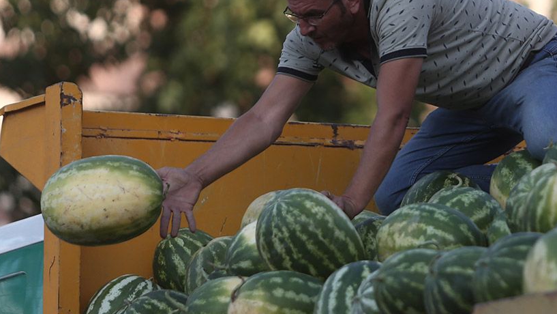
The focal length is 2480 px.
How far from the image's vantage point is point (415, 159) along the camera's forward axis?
987cm

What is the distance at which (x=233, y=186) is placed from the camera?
925 centimetres

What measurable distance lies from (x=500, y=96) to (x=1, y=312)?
6.76 ft

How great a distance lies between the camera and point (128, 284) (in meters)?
8.24

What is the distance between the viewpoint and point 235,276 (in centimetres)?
711

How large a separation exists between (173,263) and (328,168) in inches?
56.2

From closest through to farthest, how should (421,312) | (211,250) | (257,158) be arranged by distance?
1. (421,312)
2. (211,250)
3. (257,158)

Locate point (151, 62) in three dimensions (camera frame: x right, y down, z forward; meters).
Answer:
(-1.29, -0.96, 25.17)

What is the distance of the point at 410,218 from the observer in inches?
263

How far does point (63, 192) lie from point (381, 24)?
1448mm

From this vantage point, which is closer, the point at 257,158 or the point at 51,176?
the point at 51,176

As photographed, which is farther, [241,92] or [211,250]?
[241,92]

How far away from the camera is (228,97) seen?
937 inches

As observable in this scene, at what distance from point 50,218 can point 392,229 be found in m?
1.37

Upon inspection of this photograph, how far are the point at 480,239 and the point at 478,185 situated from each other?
262 cm

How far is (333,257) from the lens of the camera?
6.81 m

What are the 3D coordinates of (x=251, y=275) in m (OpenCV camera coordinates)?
(-0.08, 0.34, 7.19)

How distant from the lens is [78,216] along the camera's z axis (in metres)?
7.56

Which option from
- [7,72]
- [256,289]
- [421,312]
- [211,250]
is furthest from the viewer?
[7,72]

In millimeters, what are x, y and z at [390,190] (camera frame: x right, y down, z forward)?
(451, 135, 9924)

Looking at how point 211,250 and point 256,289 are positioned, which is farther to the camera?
point 211,250

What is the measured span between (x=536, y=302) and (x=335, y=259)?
2728mm

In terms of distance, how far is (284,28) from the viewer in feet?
78.5
